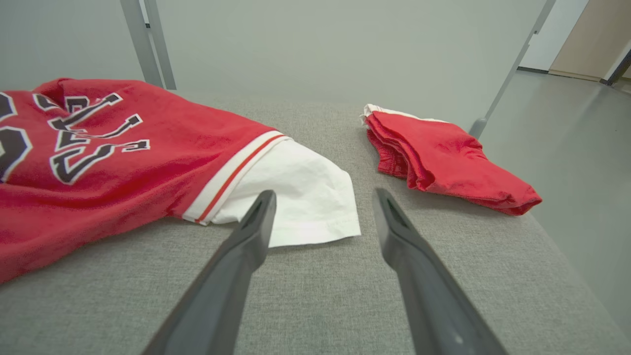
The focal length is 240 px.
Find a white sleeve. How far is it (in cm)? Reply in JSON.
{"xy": [316, 218], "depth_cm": 19.1}
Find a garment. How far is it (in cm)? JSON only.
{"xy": [123, 156], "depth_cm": 17.3}
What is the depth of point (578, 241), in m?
0.882
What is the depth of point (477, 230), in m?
0.225
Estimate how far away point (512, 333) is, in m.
0.159
